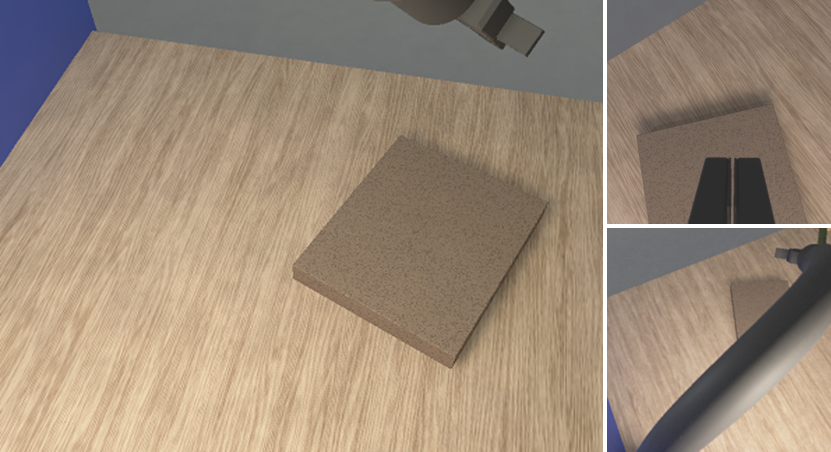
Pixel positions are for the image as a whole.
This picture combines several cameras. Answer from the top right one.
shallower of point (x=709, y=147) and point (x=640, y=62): point (x=709, y=147)
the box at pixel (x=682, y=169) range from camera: 38.4 centimeters
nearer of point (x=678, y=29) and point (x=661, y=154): point (x=661, y=154)
